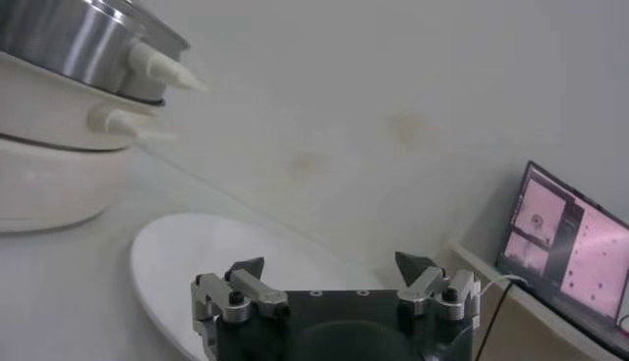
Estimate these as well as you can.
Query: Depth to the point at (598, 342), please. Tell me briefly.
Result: Estimated at 439 millimeters.
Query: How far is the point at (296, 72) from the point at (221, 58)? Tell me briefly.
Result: Roughly 154 millimeters.
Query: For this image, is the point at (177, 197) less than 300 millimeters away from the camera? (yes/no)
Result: no
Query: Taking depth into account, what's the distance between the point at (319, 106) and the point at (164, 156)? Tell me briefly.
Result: 338 millimeters or so.
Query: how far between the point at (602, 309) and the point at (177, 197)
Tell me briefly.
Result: Best guess: 943 millimeters.
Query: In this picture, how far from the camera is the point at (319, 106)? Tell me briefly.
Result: 683 millimeters.
